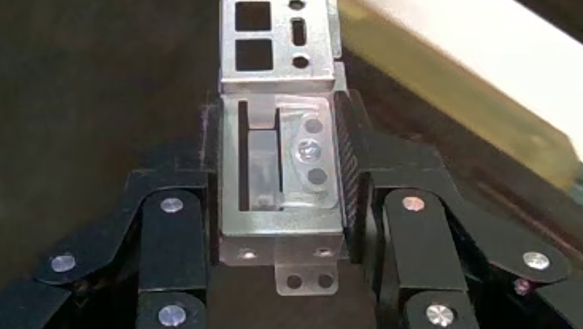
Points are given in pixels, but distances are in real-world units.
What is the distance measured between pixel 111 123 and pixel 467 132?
0.21 meters

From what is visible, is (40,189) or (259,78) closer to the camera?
(259,78)

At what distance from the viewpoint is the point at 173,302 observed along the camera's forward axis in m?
0.10

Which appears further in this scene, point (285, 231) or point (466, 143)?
point (466, 143)

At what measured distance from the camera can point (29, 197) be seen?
0.34 metres

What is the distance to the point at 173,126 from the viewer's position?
0.38 metres

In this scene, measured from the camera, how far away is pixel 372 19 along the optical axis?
0.45 meters

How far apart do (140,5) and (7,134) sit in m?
0.12

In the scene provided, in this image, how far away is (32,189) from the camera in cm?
34.1

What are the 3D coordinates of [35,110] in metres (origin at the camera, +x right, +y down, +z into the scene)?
(-0.139, -0.029, 0.364)

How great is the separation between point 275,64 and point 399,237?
0.213 ft

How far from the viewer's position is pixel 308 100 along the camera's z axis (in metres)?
0.16

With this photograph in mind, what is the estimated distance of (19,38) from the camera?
384 millimetres

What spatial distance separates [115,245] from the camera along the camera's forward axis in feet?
0.37

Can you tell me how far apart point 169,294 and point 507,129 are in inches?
14.20

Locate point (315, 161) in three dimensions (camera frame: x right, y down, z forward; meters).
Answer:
(0.005, -0.001, 0.154)

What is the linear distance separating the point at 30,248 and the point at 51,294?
242 mm

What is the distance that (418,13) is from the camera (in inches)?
18.71

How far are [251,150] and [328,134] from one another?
0.058 ft

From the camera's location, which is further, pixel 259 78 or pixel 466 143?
pixel 466 143

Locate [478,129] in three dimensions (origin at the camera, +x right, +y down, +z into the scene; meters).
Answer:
(0.112, -0.022, 0.426)
